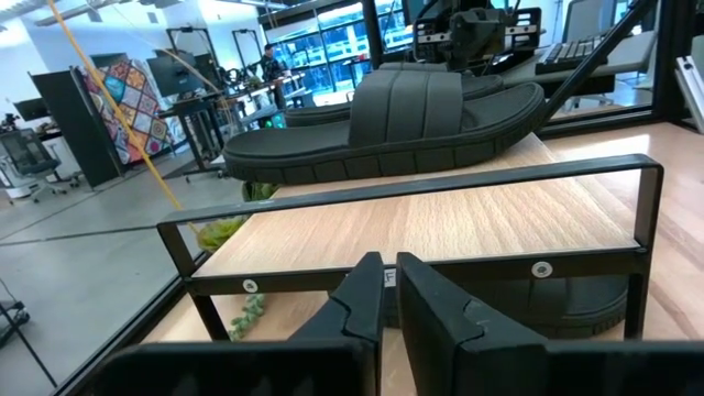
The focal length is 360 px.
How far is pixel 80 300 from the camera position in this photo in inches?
87.21

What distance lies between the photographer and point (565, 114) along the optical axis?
0.73 meters

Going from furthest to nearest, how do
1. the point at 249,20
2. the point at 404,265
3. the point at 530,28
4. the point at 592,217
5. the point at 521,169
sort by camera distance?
the point at 249,20, the point at 530,28, the point at 592,217, the point at 521,169, the point at 404,265

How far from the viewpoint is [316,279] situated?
6.74 inches

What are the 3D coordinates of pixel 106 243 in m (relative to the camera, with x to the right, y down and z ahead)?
(-2.125, 0.357, 3.013)

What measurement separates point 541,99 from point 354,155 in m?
0.14

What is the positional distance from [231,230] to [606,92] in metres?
0.91

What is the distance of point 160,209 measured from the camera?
139.54 inches

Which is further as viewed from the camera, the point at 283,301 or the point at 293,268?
the point at 283,301

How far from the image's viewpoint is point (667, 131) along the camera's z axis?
1.918ft

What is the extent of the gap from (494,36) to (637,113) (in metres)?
0.37

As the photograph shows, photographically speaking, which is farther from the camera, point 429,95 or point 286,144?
point 286,144

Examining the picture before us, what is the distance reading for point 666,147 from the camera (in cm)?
53.0

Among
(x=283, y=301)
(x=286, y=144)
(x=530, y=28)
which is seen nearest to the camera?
(x=286, y=144)

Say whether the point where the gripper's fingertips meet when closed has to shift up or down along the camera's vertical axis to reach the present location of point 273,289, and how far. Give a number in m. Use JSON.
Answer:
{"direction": "down", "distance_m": 0.025}

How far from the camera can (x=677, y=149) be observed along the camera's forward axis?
51.8 centimetres

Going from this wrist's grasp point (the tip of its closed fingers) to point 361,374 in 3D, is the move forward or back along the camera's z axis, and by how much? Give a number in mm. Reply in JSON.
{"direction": "back", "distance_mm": 73}

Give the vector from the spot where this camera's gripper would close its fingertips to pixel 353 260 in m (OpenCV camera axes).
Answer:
(-0.011, 0.009, 0.061)

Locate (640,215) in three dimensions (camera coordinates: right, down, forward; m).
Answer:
(0.104, 0.005, 0.128)

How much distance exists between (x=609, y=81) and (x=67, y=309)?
2863mm

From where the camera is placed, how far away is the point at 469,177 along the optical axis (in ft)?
0.45

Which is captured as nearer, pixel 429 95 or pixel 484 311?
pixel 484 311

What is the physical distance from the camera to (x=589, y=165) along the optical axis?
0.12 meters

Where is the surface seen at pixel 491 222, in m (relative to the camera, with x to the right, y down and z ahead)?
(0.065, 0.010, 0.171)

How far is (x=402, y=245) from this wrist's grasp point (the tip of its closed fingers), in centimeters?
6.3

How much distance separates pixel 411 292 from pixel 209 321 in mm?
156

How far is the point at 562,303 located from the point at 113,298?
2.55 m
